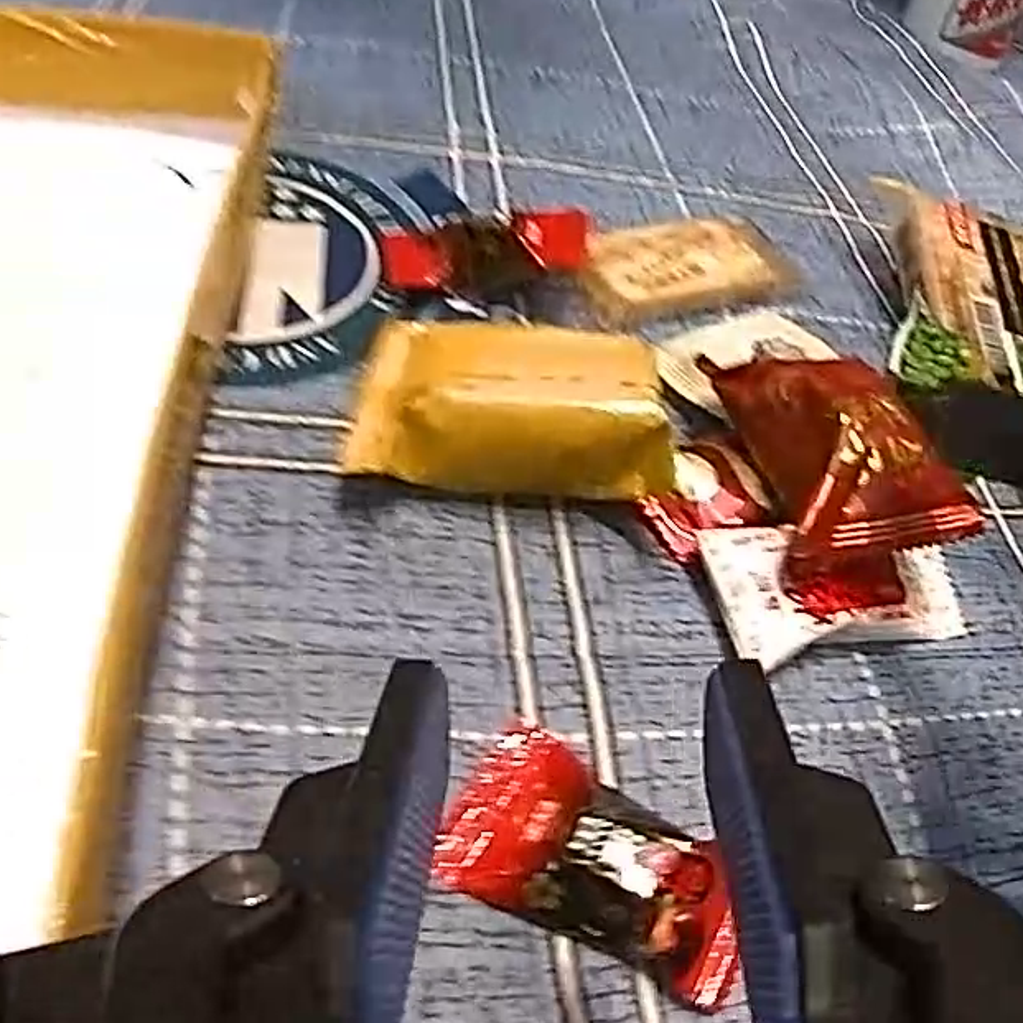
Operator: If you walked around to the far side and faced the camera, would the gold packet near [508, 407] be on your right or left relative to the red packet near [842, 457]?
Robot: Right
Operator: Two claims: the gold packet near [508, 407] is to the left of the red packet near [842, 457], or the gold packet near [508, 407] is to the right of the red packet near [842, 457], from the camera's view. Which direction appears in the false claim: left or right?
Robot: Right
